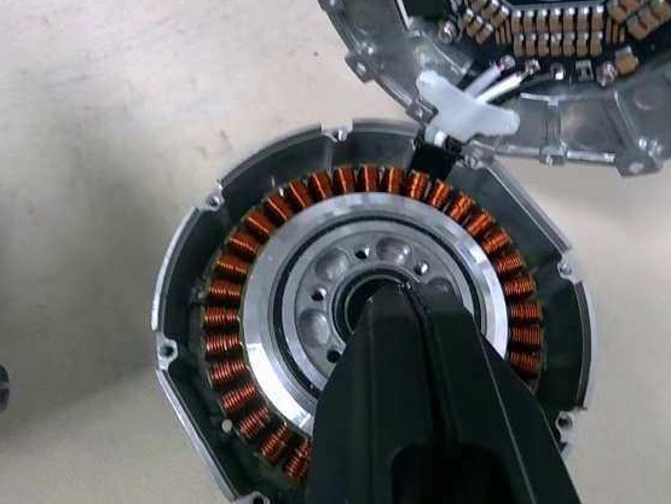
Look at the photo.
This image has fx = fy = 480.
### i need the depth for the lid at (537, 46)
That's 9.8 cm.

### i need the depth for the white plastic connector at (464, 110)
That's 11.2 cm.

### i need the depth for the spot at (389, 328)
That's 7.2 cm.

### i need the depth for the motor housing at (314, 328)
That's 11.0 cm.

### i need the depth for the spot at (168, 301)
That's 10.6 cm.

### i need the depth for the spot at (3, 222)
That's 13.6 cm.

